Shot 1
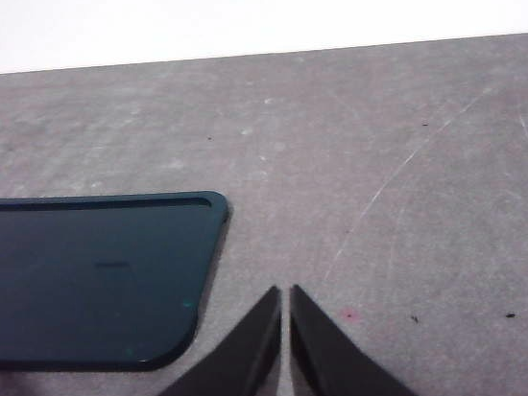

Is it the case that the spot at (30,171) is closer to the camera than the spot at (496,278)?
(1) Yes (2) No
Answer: (2) No
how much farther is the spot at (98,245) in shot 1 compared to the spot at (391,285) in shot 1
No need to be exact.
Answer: 2 inches
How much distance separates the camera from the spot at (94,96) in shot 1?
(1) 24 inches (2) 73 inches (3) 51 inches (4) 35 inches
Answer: (1) 24 inches
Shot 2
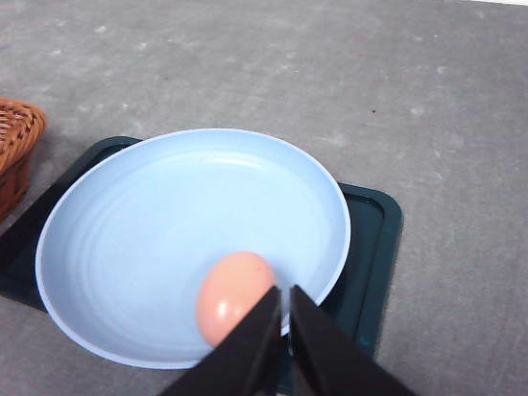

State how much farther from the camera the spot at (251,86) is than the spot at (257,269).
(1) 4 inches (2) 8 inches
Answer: (2) 8 inches
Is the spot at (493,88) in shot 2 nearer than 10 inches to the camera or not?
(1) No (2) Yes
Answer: (1) No
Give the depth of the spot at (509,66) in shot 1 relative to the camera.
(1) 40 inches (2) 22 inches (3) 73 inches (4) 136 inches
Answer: (2) 22 inches
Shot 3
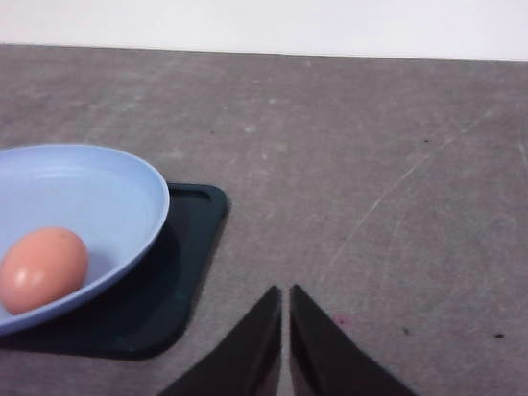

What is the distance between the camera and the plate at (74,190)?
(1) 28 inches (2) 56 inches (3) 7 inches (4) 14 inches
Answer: (4) 14 inches
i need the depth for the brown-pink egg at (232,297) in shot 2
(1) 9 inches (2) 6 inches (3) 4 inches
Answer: (1) 9 inches
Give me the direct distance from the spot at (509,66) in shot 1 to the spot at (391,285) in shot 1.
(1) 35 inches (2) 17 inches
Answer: (2) 17 inches
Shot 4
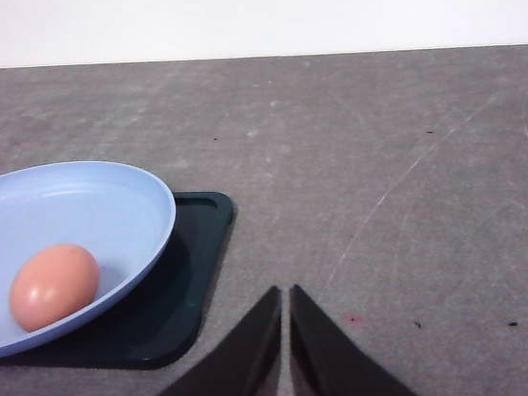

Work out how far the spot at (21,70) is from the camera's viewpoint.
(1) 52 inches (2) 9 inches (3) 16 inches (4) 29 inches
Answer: (4) 29 inches
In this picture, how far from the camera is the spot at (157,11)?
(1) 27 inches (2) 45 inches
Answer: (1) 27 inches
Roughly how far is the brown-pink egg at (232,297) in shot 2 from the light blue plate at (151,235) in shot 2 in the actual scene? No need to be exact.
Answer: 4 inches
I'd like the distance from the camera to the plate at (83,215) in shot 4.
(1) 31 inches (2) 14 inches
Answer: (2) 14 inches
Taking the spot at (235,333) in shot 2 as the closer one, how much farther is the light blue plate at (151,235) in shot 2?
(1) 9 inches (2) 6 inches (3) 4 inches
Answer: (1) 9 inches
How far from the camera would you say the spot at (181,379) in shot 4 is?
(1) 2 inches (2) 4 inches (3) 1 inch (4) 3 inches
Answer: (4) 3 inches
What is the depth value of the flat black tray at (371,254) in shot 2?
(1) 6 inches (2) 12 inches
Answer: (2) 12 inches
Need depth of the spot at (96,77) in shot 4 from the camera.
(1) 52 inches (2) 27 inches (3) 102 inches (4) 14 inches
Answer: (2) 27 inches
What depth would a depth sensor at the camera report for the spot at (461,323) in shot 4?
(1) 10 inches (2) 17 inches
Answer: (1) 10 inches
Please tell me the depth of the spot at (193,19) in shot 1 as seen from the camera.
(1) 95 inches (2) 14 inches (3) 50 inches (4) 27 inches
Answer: (4) 27 inches
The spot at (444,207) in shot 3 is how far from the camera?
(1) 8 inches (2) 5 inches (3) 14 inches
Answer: (3) 14 inches
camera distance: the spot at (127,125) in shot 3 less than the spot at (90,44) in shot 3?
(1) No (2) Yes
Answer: (2) Yes
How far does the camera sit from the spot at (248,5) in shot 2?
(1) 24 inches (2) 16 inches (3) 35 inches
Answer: (1) 24 inches
